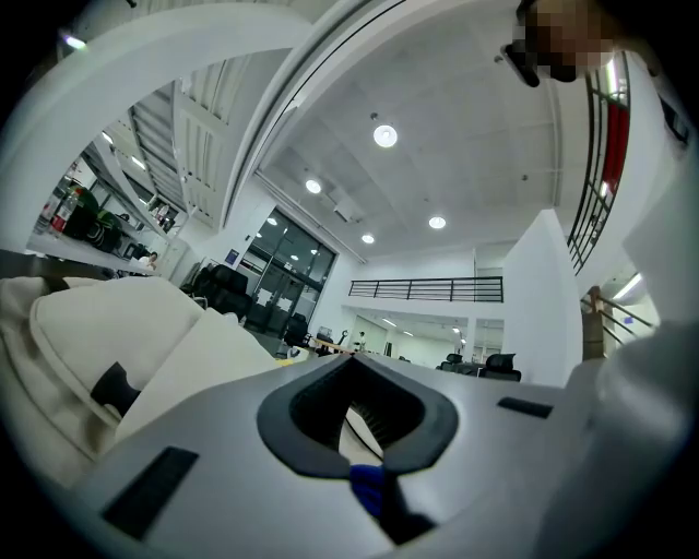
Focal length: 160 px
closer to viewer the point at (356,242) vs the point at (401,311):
point at (401,311)
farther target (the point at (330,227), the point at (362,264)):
point at (362,264)
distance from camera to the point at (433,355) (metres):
6.25
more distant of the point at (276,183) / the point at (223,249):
point at (276,183)
